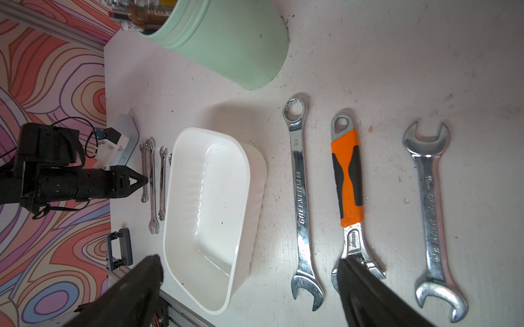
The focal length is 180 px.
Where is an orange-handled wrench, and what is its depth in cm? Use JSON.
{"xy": [344, 149], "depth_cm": 21.1}
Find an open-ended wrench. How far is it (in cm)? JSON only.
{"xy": [304, 279], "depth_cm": 24.8}
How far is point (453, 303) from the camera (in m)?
0.170
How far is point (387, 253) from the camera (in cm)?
19.9
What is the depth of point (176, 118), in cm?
41.4
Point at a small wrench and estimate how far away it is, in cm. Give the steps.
Position in the image: (162, 149)
Opposite edges: (161, 220), (163, 146)
Span in pixels = √((163 − 161)² + (220 − 146)²) = 74 px
True span ≈ 17.1 cm
Distance = focal length × true span ÷ span in pixels = 180 × 17.1 ÷ 74 = 41.6 cm
